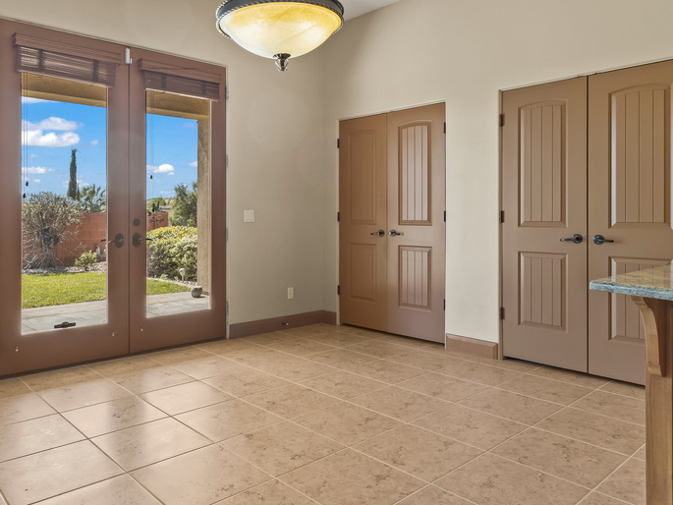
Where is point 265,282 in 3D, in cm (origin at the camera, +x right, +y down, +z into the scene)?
(-75, 31, 540)

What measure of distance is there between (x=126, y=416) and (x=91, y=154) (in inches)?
84.6

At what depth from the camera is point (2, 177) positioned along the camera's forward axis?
361 cm

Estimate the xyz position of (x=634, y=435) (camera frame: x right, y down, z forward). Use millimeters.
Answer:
(1600, 985, 2993)

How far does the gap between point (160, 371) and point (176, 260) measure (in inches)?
42.9

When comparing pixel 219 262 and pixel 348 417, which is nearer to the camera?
pixel 348 417

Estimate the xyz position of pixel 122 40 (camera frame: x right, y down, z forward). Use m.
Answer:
(-1.81, -1.79, 4.17)

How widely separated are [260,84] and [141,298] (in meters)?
2.48

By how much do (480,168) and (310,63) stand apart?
237 cm

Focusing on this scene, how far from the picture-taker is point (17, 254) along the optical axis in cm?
370

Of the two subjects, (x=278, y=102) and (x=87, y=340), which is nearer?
(x=87, y=340)

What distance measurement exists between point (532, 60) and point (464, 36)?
690mm

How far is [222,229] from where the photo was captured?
4.97m

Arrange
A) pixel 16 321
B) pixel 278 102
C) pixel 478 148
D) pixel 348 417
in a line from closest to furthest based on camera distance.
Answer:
pixel 348 417, pixel 16 321, pixel 478 148, pixel 278 102

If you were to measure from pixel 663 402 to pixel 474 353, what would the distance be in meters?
2.86

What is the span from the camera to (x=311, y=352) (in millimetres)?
4690

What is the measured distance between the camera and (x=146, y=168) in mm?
4403

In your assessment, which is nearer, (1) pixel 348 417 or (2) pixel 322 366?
(1) pixel 348 417

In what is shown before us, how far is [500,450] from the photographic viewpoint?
2.77 metres

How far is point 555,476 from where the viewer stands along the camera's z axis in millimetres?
2508

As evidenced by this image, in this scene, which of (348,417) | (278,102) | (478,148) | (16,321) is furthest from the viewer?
(278,102)

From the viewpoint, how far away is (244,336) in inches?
206

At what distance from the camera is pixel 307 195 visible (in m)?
5.73
